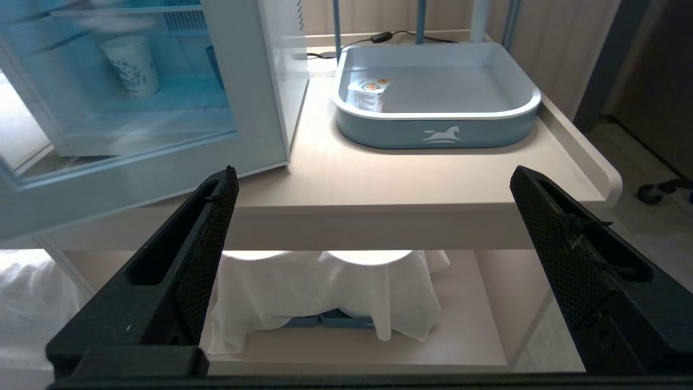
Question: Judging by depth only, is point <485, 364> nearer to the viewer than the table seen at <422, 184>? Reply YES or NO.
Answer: NO

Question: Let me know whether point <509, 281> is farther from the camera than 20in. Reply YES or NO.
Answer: YES

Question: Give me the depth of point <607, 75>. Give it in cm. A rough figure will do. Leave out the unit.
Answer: 202

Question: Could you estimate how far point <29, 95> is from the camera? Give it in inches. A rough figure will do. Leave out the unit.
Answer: 19

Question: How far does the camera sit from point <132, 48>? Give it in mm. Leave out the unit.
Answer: 583

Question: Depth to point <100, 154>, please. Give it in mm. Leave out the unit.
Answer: 563

